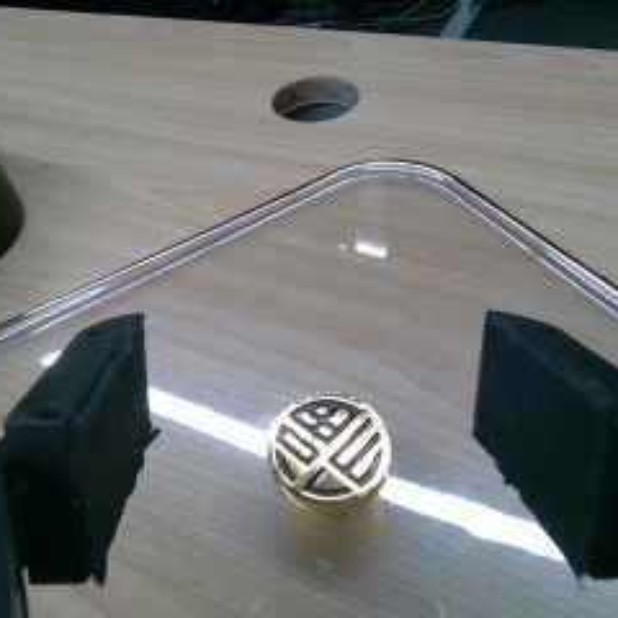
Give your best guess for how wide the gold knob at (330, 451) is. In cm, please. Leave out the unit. 3.3
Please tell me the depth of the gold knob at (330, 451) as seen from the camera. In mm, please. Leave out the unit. 149
